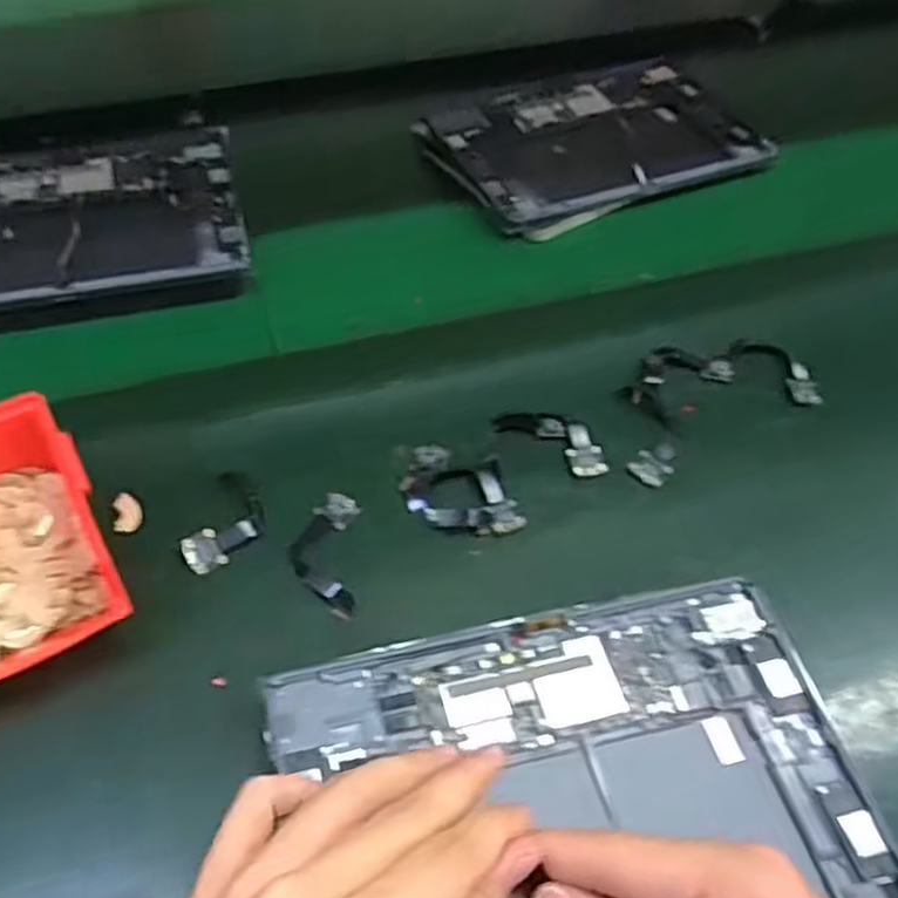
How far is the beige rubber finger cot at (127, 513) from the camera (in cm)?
47.2
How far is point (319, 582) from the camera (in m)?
0.457
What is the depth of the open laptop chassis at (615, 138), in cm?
68.7
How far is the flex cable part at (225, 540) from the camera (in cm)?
46.6
